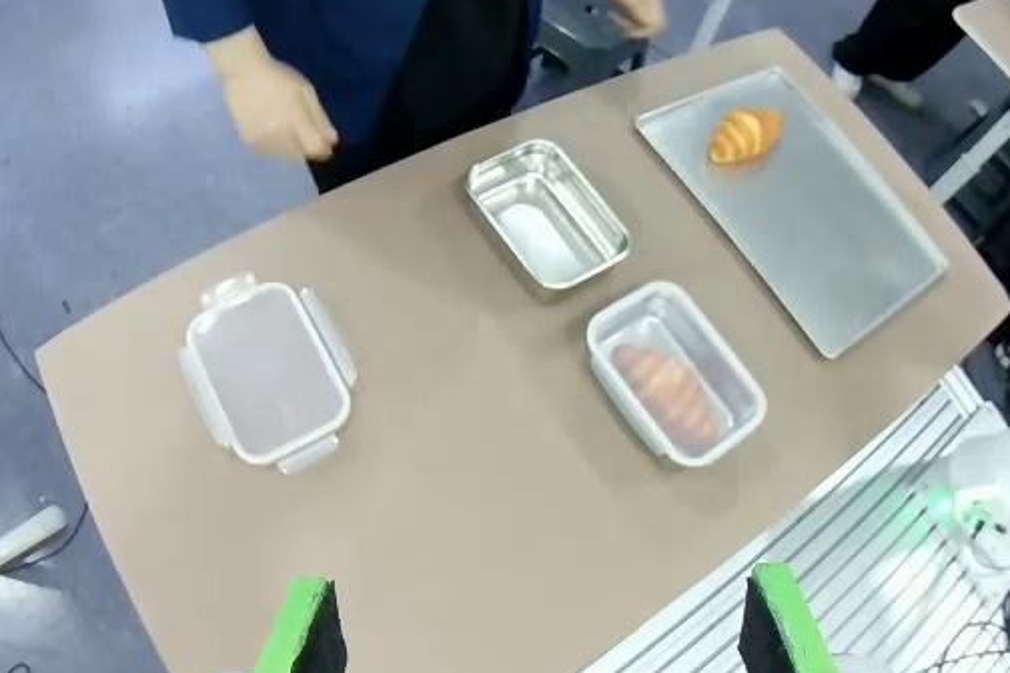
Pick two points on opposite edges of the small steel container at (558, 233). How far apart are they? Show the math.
Actual size ~ 18.0 cm
Opposite edges: (499, 155), (591, 277)
Size in the image = sqrt((591 - 499)**2 + (277 - 155)**2) = 153 px
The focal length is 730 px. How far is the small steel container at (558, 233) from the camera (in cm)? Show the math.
Distance from the camera = focal length * actual size / size in the image = 730 * 18.0 / 153 = 85.9 cm
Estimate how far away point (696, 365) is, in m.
0.806
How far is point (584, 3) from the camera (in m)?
1.679
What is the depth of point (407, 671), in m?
0.645
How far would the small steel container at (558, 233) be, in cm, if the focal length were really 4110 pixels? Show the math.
Distance from the camera = focal length * actual size / size in the image = 4110 * 18.0 / 153 = 483.5 cm
